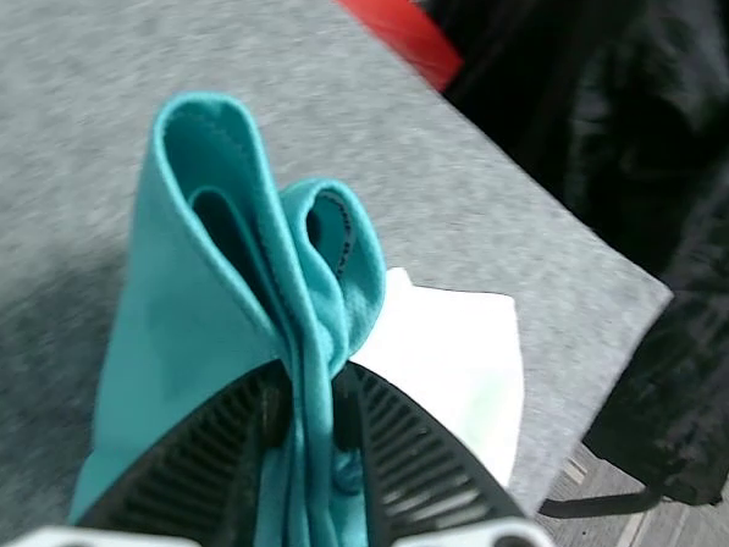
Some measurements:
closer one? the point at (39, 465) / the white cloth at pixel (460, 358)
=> The point at (39, 465) is closest.
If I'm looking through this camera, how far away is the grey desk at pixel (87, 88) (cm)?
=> Depth: 33.0 cm.
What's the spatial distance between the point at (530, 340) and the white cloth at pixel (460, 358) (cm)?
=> I'd say 5.5 cm.
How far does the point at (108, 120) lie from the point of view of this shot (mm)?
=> 328 mm, roughly.
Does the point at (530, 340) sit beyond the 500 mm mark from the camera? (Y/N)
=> N
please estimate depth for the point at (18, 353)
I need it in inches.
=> 11.0 in or so.
